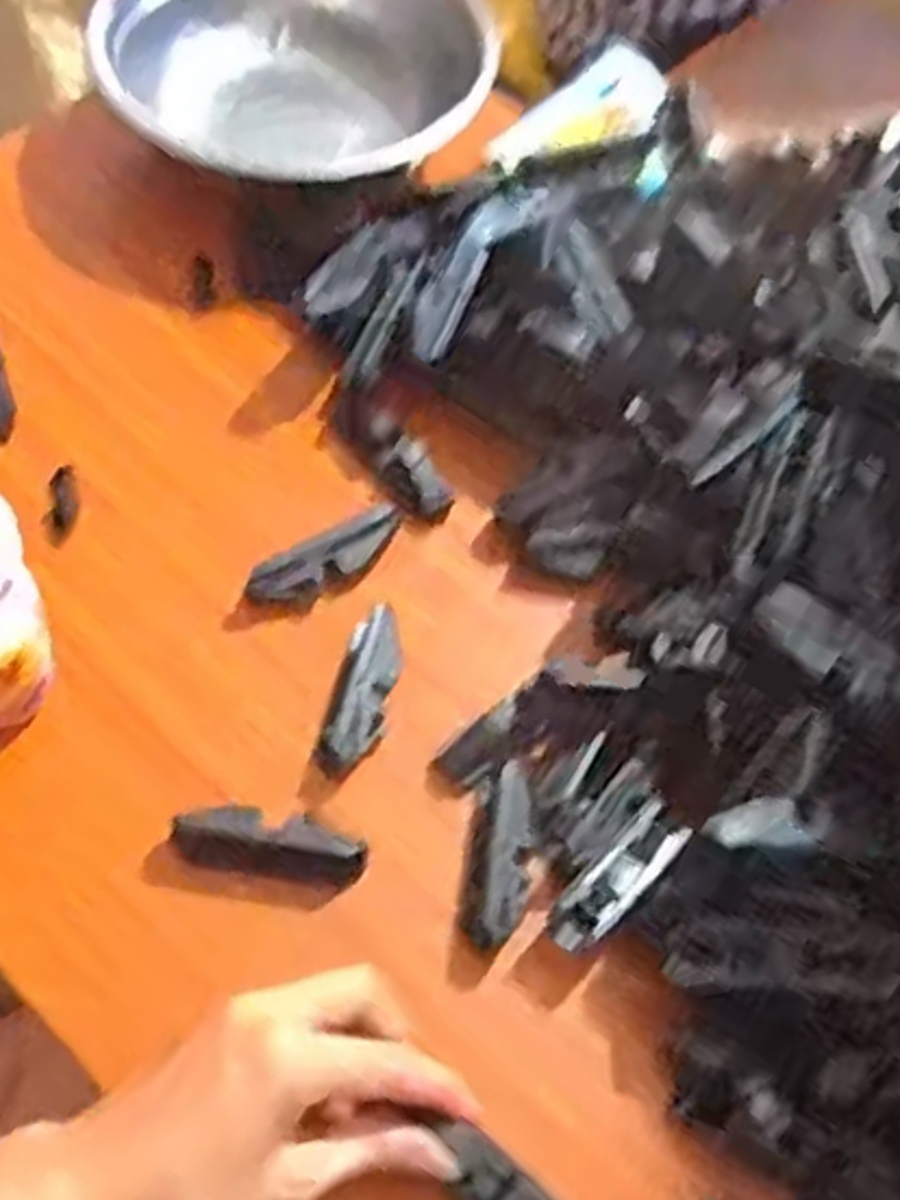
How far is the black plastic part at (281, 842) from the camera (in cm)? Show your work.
Opposite edges: (169, 827), (367, 860)
Actual size ≈ 7.4 cm
Apparent size = √((367 - 169)² + (860 - 827)²) = 201 px
Focal length ≈ 1250 px
Distance from the camera = focal length × actual size / apparent size = 1250 × 7.4 / 201 = 46.0 cm
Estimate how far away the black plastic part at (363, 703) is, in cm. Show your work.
Opposite edges: (390, 607), (336, 779)
Actual size ≈ 7.1 cm
Apparent size = √((390 - 336)² + (779 - 607)²) = 180 px
Distance from the camera = focal length × actual size / apparent size = 1250 × 7.1 / 180 = 49.3 cm
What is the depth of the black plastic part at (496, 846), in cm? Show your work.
Opposite edges: (514, 759), (487, 956)
Actual size ≈ 7.3 cm
Apparent size = √((514 - 487)² + (956 - 759)²) = 199 px
Distance from the camera = focal length × actual size / apparent size = 1250 × 7.3 / 199 = 45.9 cm
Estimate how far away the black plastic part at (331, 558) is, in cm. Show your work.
Opposite edges: (241, 598), (401, 517)
Actual size ≈ 7.6 cm
Apparent size = √((401 - 241)² + (598 - 517)²) = 179 px
Distance from the camera = focal length × actual size / apparent size = 1250 × 7.6 / 179 = 53.1 cm
